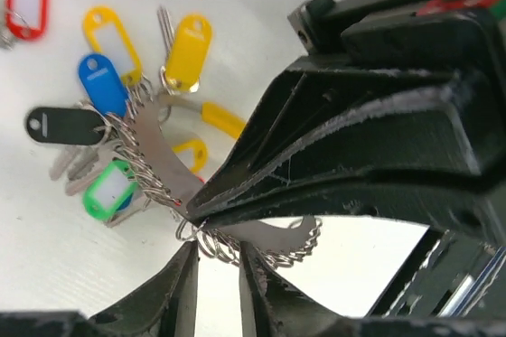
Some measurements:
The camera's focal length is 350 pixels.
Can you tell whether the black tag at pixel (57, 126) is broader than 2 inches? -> nope
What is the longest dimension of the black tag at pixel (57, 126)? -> approx. 1.7 inches
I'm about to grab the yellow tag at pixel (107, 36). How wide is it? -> approx. 0.8 inches
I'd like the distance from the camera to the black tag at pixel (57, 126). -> approx. 8.4 inches
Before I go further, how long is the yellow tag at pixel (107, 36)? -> approx. 1.9 inches
